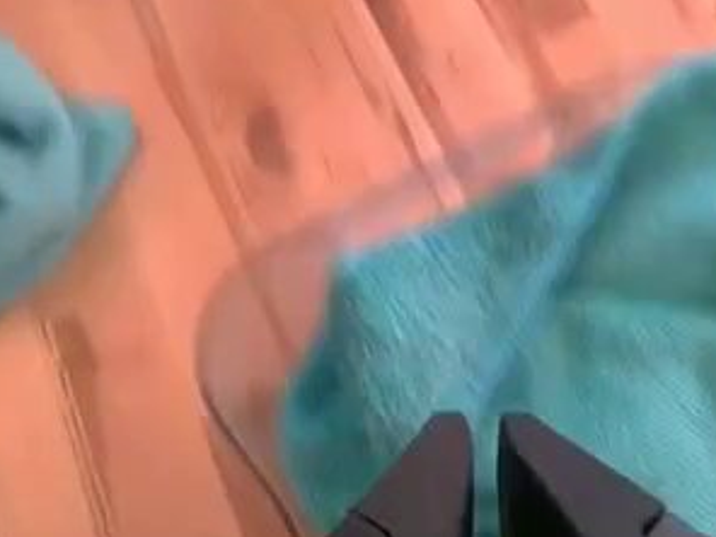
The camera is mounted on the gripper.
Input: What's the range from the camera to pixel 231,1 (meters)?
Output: 0.375
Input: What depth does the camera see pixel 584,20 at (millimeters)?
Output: 343
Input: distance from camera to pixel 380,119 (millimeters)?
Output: 342
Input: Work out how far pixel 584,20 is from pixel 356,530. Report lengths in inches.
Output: 12.6
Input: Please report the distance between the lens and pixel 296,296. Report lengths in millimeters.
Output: 321
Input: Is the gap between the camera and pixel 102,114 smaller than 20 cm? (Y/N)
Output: N
